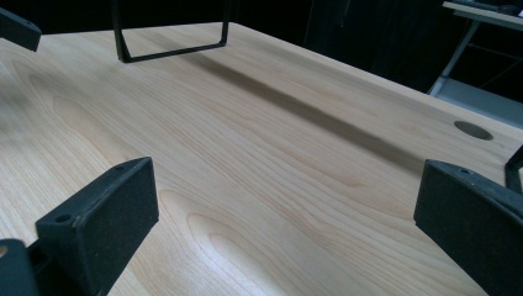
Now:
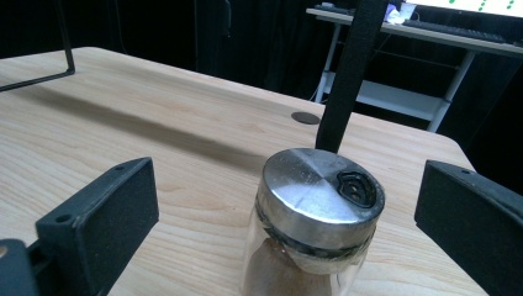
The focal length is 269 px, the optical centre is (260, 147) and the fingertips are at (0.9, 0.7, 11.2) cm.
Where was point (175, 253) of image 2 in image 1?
[383, 262]
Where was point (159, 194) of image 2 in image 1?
[342, 188]
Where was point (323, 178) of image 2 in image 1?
out of view
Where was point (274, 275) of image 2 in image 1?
out of view
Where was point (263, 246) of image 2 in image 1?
out of view
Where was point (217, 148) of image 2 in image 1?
[386, 147]
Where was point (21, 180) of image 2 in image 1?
[212, 143]
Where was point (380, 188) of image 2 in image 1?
out of view
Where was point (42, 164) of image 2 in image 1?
[224, 130]
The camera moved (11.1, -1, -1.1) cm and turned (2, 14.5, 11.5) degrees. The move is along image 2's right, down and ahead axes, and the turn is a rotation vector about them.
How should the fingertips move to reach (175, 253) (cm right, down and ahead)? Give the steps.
Same point in image 1: (383, 262)
Lens distortion: small
Without the rotation = (383, 262) rotated by (-2, -14.5, -11.5) degrees = (328, 244)
Disparity in x = 328 - 175 = 153 px
Pixels from centre = 328 - 260 = 68 px
Depth = (focal length × move right - pixels from centre × move ahead) / disparity = (269 × 11.1 - 68 × (-1.1)) / 153 = (2985.9 - (-74.8)) / 153 = 3060.7 / 153 = 20.0 cm
Right of the camera = (x - centre x) × depth / focal length = (175 - 260) × 20.0 / 269 = -6.3 cm
Down from the camera = (y - centre y) × depth / focal length = (253 - 147) × 20.0 / 269 = 7.9 cm
Offset = (right, down, depth) - fingertips = (-6.3, 7.9, 20.0) - (0.9, 0.7, 11.2) = (-7.2, 7.2, 8.8) cm
Would the fingertips close on that exact spot? no
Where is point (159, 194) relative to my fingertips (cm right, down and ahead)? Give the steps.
Same point in image 1: (342, 188)
Lens distortion: small
Without the rotation = (342, 188) rotated by (-2, -14.5, -11.5) degrees = (279, 186)
Disparity in x = 279 - 159 = 120 px
Pixels from centre = 279 - 260 = 19 px
Depth = (focal length × move right - pixels from centre × move ahead) / disparity = (269 × 11.1 - 19 × (-1.1)) / 120 = (2985.9 - (-20.9)) / 120 = 3006.8 / 120 = 25.1 cm
Right of the camera = (x - centre x) × depth / focal length = (159 - 260) × 25.1 / 269 = -9.4 cm
Down from the camera = (y - centre y) × depth / focal length = (194 - 147) × 25.1 / 269 = 4.4 cm
Offset = (right, down, depth) - fingertips = (-9.4, 4.4, 25.1) - (0.9, 0.7, 11.2) = (-10.3, 3.7, 13.9) cm
Would the fingertips close on that exact spot? no
